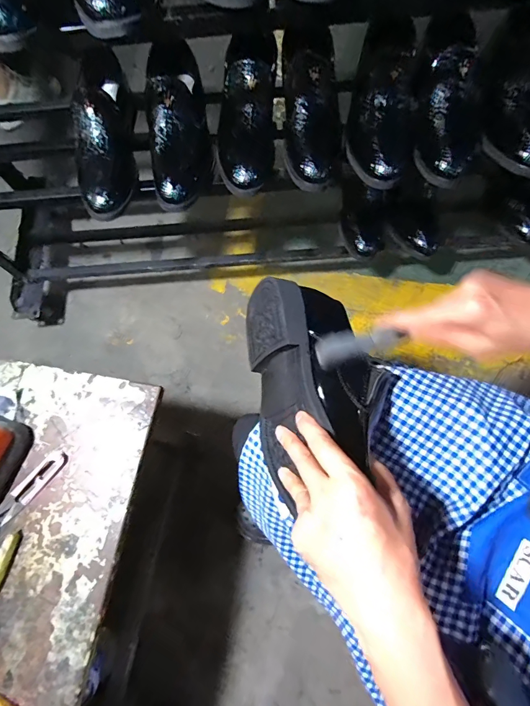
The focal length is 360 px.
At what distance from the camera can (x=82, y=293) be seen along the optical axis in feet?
3.10

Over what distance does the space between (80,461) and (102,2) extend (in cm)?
46.9

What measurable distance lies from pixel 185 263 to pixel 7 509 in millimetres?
578

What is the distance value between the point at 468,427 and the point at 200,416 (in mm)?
601

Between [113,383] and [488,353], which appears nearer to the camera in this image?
[488,353]

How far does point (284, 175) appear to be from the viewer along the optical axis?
593 millimetres

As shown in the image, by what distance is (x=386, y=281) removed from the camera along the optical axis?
35.98 inches

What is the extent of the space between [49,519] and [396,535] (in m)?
0.39

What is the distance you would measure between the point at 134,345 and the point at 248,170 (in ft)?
1.68

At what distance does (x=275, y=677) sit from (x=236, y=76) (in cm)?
101.0

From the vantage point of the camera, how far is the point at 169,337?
880 millimetres

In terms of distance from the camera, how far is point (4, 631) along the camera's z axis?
36.7cm

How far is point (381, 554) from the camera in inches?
8.39

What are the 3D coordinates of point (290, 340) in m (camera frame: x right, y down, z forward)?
(0.023, -0.011, 0.330)

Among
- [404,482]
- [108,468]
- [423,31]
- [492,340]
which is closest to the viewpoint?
[492,340]

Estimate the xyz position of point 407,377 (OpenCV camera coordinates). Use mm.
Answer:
(140, 25, 353)

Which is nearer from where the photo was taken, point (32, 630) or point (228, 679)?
point (32, 630)

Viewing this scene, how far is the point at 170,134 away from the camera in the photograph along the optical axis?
54.6 centimetres

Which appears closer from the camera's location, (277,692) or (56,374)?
(56,374)

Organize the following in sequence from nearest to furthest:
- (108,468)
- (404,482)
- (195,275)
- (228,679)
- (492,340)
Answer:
(492,340)
(404,482)
(108,468)
(228,679)
(195,275)

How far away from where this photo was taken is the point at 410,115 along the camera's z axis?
1.808 feet

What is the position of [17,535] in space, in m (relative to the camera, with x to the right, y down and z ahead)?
(-0.285, 0.210, 0.395)

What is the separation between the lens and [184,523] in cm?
73.7
